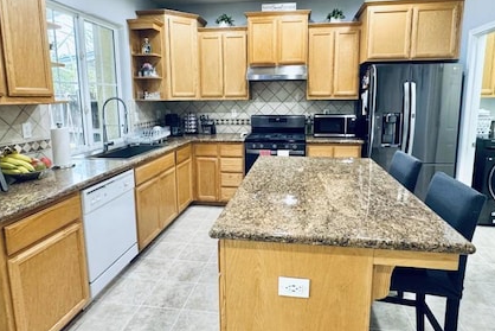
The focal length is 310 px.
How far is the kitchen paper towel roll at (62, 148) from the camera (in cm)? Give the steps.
Endpoints: (58, 127), (63, 168)
True span ≈ 30.4 cm
Apparent span = √((63 − 58)² + (168 − 127)²) = 41 px
Depth = focal length × true span ÷ apparent span = 310 × 30.4 ÷ 41 = 229.9 cm
